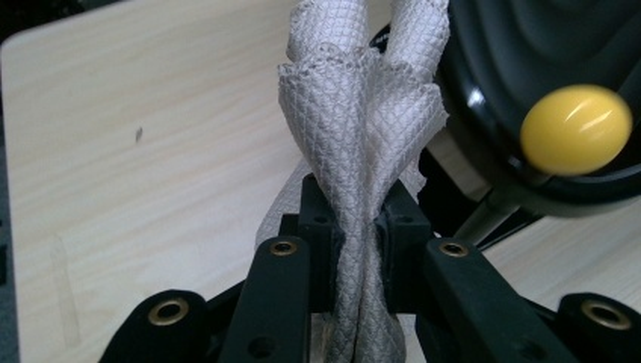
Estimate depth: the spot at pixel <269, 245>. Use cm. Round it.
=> 7
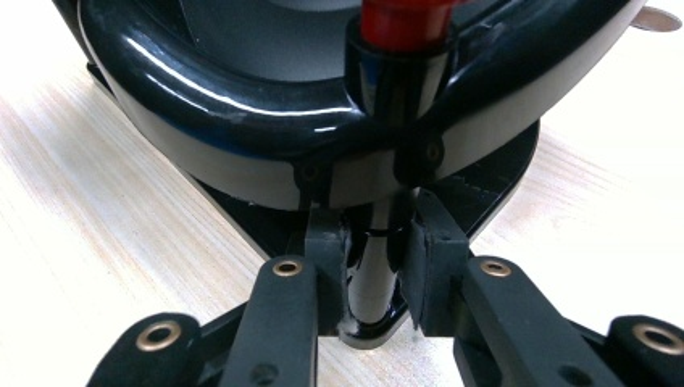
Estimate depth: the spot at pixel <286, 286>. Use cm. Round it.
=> 6
